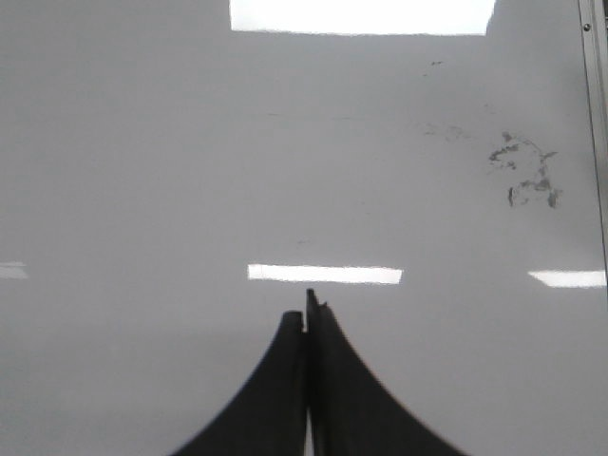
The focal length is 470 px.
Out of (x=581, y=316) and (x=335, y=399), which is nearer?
(x=335, y=399)

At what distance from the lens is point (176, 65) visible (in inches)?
14.37

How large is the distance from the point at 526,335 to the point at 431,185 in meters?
0.13

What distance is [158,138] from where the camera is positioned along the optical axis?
35.5 cm

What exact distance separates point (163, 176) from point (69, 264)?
9.2cm

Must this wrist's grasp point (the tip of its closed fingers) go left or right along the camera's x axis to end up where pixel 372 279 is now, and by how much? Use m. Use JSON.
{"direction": "right", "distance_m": 0.049}

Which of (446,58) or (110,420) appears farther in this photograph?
(446,58)

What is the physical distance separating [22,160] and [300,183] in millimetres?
208

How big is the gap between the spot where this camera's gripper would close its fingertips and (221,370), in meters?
0.23

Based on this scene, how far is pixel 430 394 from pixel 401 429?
0.947 ft

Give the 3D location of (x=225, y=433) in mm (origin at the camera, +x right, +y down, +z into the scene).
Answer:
(-11, 30, 66)

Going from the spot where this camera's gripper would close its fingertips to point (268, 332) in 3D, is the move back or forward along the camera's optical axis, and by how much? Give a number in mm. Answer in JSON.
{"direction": "forward", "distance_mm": 217}

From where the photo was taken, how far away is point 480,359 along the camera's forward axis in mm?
332

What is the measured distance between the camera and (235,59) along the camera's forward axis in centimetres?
36.7

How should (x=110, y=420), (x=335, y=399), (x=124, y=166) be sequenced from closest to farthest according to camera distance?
(x=335, y=399) → (x=110, y=420) → (x=124, y=166)

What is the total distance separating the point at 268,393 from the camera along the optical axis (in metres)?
0.08

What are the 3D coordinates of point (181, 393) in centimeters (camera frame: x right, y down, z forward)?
(-8.2, 12.2, 32.6)

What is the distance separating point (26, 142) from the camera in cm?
35.4

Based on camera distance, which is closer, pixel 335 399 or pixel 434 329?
pixel 335 399

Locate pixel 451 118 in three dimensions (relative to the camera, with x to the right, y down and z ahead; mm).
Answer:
(116, -76, 362)

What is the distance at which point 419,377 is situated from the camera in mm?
330

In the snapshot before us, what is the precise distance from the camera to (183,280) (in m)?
0.34

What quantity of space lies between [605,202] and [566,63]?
4.47 inches

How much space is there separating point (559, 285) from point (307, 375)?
31.6 centimetres

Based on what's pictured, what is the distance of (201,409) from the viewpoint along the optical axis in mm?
324

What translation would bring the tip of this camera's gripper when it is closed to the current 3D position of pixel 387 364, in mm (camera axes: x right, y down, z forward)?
(58, 72, 215)

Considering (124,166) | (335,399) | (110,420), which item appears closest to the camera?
(335,399)
